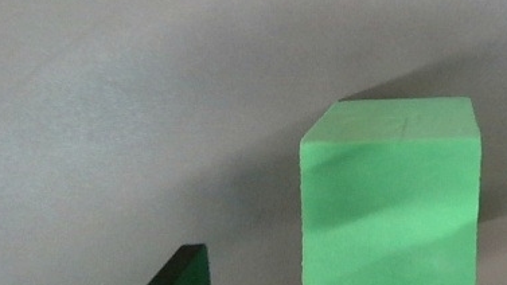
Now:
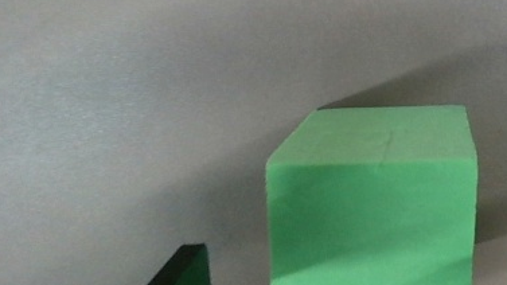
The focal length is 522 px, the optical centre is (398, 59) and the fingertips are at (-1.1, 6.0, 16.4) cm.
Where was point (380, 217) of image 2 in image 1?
[397, 189]
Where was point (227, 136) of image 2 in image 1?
[258, 125]
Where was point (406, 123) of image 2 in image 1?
[419, 110]
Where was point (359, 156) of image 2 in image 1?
[379, 137]
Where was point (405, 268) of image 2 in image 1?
[419, 233]
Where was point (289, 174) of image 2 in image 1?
[320, 151]
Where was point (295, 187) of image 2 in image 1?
[325, 162]
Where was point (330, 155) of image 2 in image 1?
[354, 136]
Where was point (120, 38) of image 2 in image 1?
[163, 38]
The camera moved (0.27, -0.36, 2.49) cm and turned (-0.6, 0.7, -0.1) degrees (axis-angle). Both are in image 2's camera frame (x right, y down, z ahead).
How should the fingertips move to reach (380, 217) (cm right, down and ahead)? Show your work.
Match in image 1: (397, 189)
Lens distortion: small
With the camera's turn undone = (397, 189) rotated by (0.6, -0.7, 0.1) degrees = (390, 183)
Parallax in y = 183 - 217 = -34 px
Pixels from centre = 183 - 59 = 124 px
Depth = (focal length * move down - pixels from centre * move ahead) / parallax = (522 * (-0.36) - 124 * 2.49) / (-34) = (-187.92 - 308.76) / (-34) = -496.68 / (-34) = 14.6 cm
Right of the camera = (x - centre x) * depth / focal length = (380 - 398) * 14.6 / 522 = -0.5 cm
Down from the camera = (y - centre y) * depth / focal length = (217 - 59) * 14.6 / 522 = 4.4 cm
From the fingertips = (right, down, depth) - fingertips = (-0.5, 4.4, 14.6) - (-1.1, 6.0, 16.4) = (0.6, -1.6, -1.8) cm
Between the fingers? maybe
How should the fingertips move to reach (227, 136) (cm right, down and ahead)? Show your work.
Match in image 1: (258, 125)
Lens distortion: small
With the camera's turn undone = (258, 125) rotated by (0.6, -0.7, 0.1) degrees = (251, 119)
Parallax in x = 251 - 227 = 24 px
Pixels from centre = 251 - 398 = -147 px
Depth = (focal length * move right - pixels from centre * move ahead) / parallax = (522 * 0.27 - (-147) * 2.49) / 24 = (140.94 - (-366.03)) / 24 = 506.97 / 24 = 21.1 cm
Right of the camera = (x - centre x) * depth / focal length = (227 - 398) * 21.1 / 522 = -6.9 cm
Down from the camera = (y - centre y) * depth / focal length = (136 - 59) * 21.1 / 522 = 3.1 cm
From the fingertips = (right, down, depth) - fingertips = (-6.9, 3.1, 21.1) - (-1.1, 6.0, 16.4) = (-5.8, -2.9, 4.7) cm
Between the fingers? no
